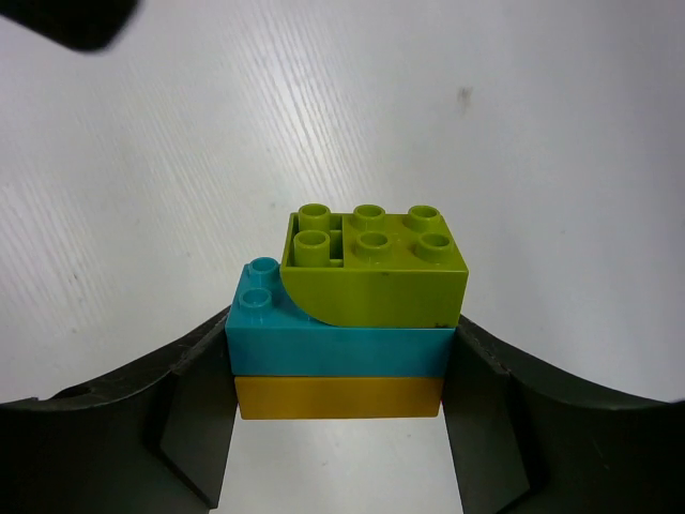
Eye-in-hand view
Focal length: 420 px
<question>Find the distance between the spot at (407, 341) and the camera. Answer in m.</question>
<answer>roughly 0.117 m</answer>
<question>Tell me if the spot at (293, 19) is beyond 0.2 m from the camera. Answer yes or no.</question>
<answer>yes</answer>
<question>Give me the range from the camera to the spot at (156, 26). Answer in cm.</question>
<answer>roughly 28.8 cm</answer>
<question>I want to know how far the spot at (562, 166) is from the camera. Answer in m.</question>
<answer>roughly 0.355 m</answer>
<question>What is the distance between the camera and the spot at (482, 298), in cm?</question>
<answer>roughly 33.8 cm</answer>
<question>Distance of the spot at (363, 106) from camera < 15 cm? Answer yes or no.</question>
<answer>no</answer>
